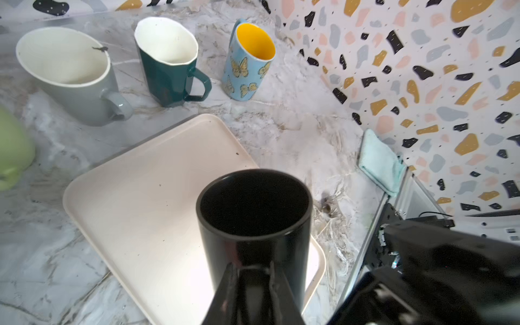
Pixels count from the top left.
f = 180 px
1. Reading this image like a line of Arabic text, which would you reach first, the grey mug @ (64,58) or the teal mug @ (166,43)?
the teal mug
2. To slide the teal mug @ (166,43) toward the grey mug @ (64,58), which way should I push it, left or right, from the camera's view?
left
